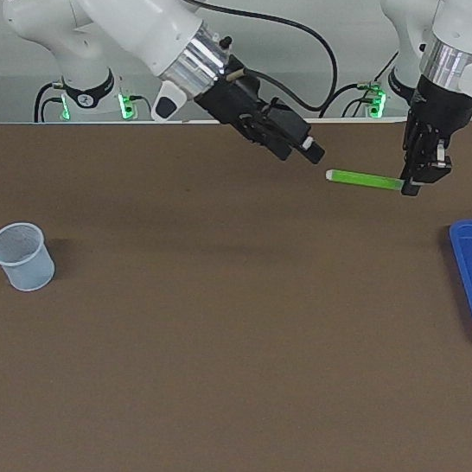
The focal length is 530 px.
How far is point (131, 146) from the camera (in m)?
1.200
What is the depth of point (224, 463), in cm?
81.4
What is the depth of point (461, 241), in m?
1.037
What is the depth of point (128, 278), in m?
0.996
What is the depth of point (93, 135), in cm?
121.3
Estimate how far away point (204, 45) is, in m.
0.608
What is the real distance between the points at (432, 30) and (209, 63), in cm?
25.6
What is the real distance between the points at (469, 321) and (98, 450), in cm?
66.4
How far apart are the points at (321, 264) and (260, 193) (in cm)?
21.3
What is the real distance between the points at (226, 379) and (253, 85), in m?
0.497
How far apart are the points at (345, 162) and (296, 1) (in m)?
0.767
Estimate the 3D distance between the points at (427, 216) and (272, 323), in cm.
40.3
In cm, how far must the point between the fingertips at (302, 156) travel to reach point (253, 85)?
13.0
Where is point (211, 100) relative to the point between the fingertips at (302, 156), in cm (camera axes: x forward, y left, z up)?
-8.7, 11.7, 5.6
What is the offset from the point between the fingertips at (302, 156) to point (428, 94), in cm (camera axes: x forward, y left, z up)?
-10.5, -13.9, 5.9
